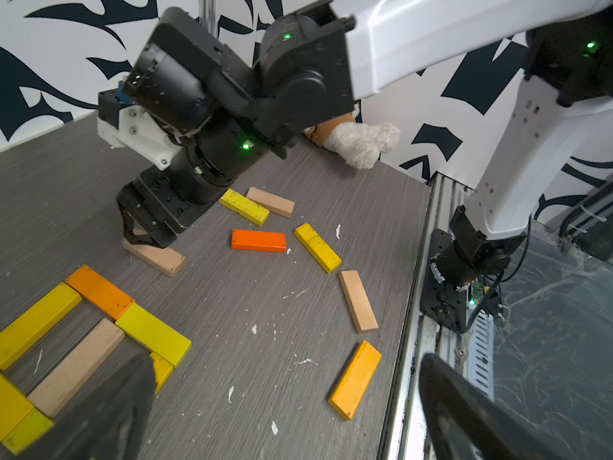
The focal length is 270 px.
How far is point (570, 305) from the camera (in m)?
0.520
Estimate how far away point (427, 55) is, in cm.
19.4
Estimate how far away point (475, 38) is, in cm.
19.4
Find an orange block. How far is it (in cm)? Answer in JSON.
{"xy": [85, 281], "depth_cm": 35.1}
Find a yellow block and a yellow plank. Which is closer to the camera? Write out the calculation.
Yellow block: at (12, 342), depth ~ 29.3 cm
Yellow plank: at (327, 259), depth ~ 45.8 cm
Depths: 29.3 < 45.8
Closer to the camera: yellow block
